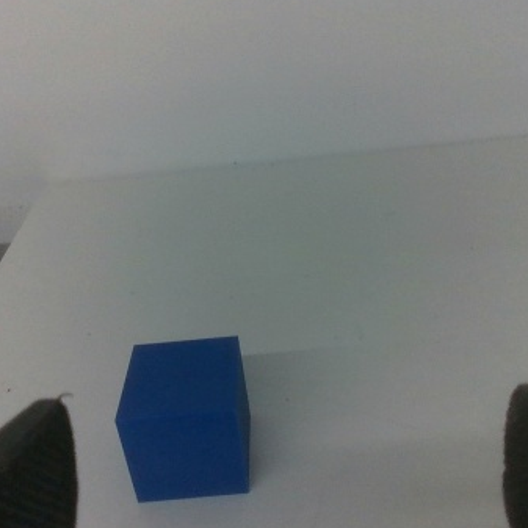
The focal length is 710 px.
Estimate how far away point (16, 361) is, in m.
0.417
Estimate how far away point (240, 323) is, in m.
0.426
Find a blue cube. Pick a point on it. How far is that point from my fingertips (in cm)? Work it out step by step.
Where the fingertips would meet: at (289, 446), depth ≈ 11.9 cm
Blue cube: at (184, 400), depth ≈ 29.3 cm
Forward = object depth − fingertip depth = 29.3 − 11.9 = 17.4 cm
Right of the fingertips ≈ -3.8 cm
Down from the fingertips ≈ 2.6 cm
Total distance = √(forward² + right² + down²) = √(17.4² + (-3.8)² + 2.6²) = 18.0 cm
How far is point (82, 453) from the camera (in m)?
0.346
